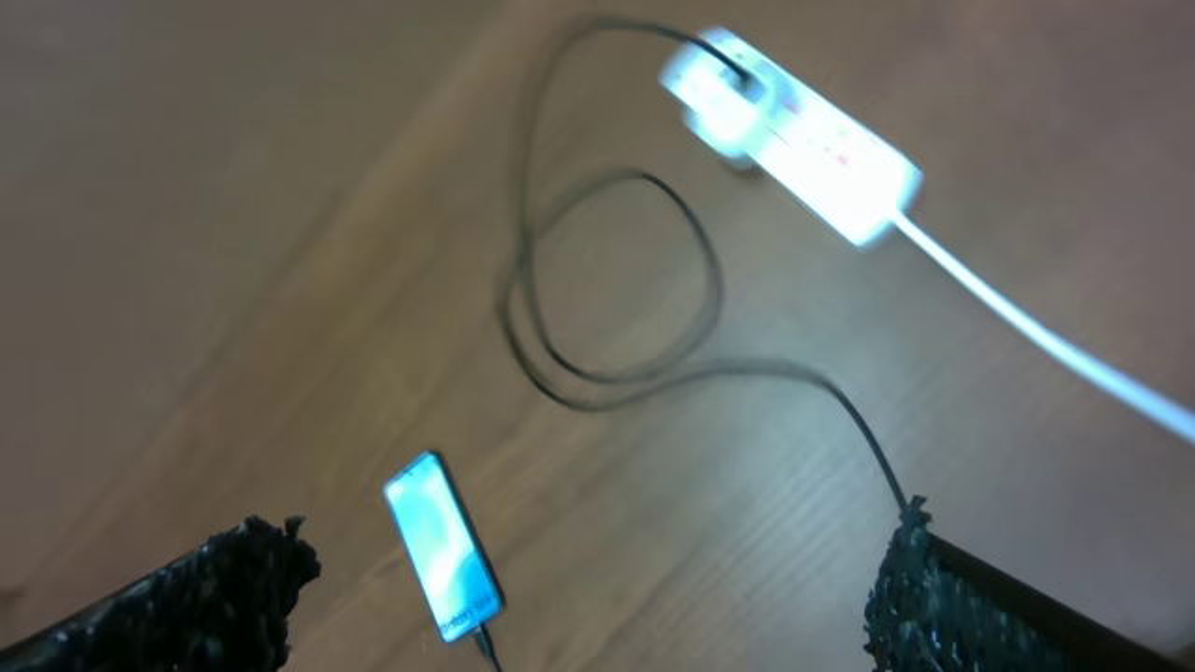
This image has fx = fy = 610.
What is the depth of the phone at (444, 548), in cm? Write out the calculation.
True size ≈ 16.2 cm
Opposite edges: (411, 464), (477, 628)
Apparent size = √((477 − 411)² + (628 − 464)²) = 177 px
Distance from the camera = focal length × true size ÷ apparent size = 610 × 16.2 ÷ 177 = 55.8 cm
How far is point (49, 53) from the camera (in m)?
0.47
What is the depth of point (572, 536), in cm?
50.1
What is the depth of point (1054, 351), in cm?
36.8
